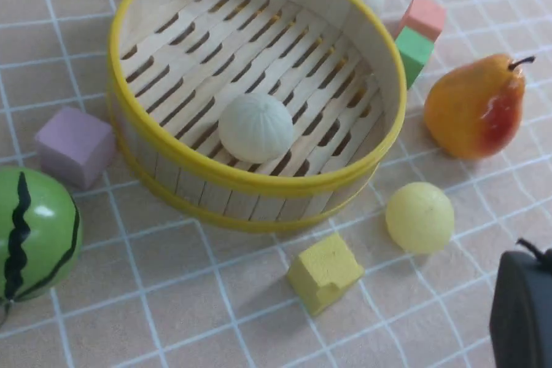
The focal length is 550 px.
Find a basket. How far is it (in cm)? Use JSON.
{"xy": [238, 24], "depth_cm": 48.4}
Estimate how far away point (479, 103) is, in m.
0.45
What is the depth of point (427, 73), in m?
0.57
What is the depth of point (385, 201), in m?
0.46
